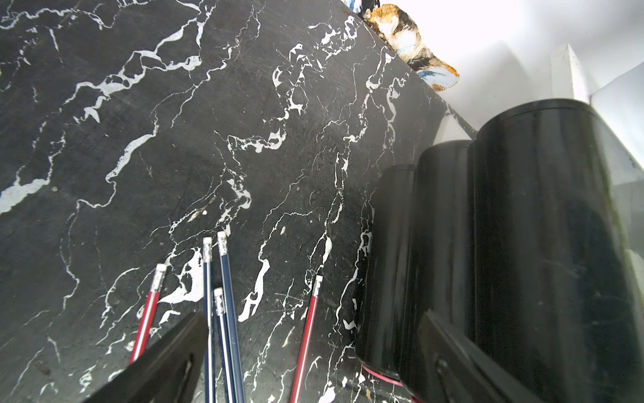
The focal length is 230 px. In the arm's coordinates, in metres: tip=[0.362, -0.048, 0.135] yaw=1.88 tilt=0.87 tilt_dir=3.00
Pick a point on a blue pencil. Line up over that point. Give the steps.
Blue pencil: at (231, 318)
Going straight down, the gripper lands at: (252, 295)
Error right in the image ~ -0.017 m
Error up in the image ~ -0.016 m
Image right, in the arm's axes = (cos(yaw), sin(yaw)) = (cos(1.88), sin(1.88)) = (-0.304, 0.953)
Image up, in the arm's axes = (-sin(yaw), cos(yaw)) = (-0.953, -0.304)
Move = error right * image right + error up * image up = -0.017 * (-0.304, 0.953) + (-0.016) * (-0.953, -0.304) = (0.020, -0.011) m
Goal = tip + move = (0.362, -0.048) + (0.020, -0.011) = (0.382, -0.059) m
Distance to move = sqrt(0.020**2 + (-0.011)**2) = 0.023 m
Lined up before the move (within 0.02 m)? 0.023 >= 0.02, so no
